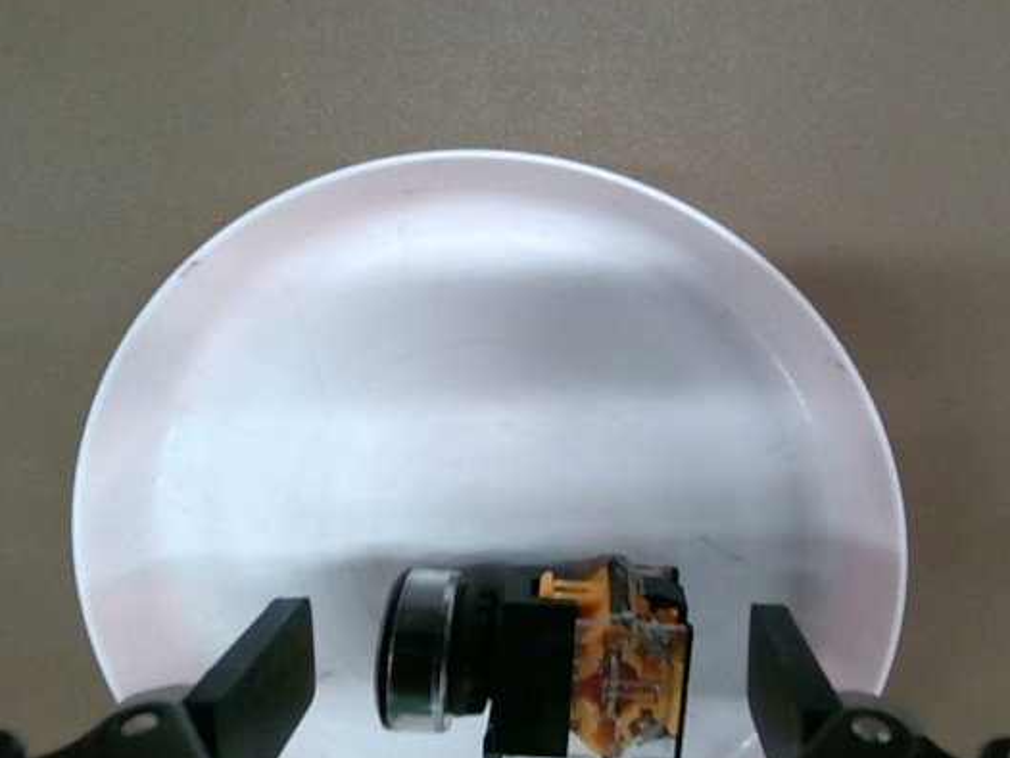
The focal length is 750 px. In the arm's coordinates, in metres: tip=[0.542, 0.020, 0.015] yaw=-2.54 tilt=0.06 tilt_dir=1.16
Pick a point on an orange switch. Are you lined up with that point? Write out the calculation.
Orange switch: pixel (544, 666)
Spot straight below the gripper: (537, 622)
Gap right in the image ≈ 0.002 m
Gap up in the image ≈ -0.006 m
Image right, in the arm's axes = (cos(yaw), sin(yaw)) = (cos(-2.54), sin(-2.54)) = (-0.824, -0.566)
Image up, in the arm's axes = (-sin(yaw), cos(yaw)) = (0.566, -0.824)
Move = gap right × image right + gap up × image up = 0.002 × (-0.824, -0.566) + (-0.006) × (0.566, -0.824) = (-0.005, 0.004) m
New position = tip + move = (0.542, 0.020) + (-0.005, 0.004) = (0.537, 0.024) m
Distance to move = √((-0.005)² + 0.004²) = 0.006 m
Lined up (within 0.02 m)? 0.006 < 0.02, so yes
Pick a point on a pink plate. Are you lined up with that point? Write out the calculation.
Pink plate: pixel (488, 371)
Spot straight below the gripper: (537, 622)
Gap right in the image ≈ -0.013 m
Gap up in the image ≈ 0.054 m
Image right, in the arm's axes = (cos(yaw), sin(yaw)) = (cos(-2.54), sin(-2.54)) = (-0.824, -0.566)
Image up, in the arm's axes = (-sin(yaw), cos(yaw)) = (0.566, -0.824)
Move = gap right × image right + gap up × image up = -0.013 × (-0.824, -0.566) + 0.054 × (0.566, -0.824) = (0.041, -0.037) m
New position = tip + move = (0.542, 0.020) + (0.041, -0.037) = (0.583, -0.017) m
Distance to move = √(0.041² + (-0.037)²) = 0.055 m
Lined up (within 0.02 m)? 0.055 ≥ 0.02, so no
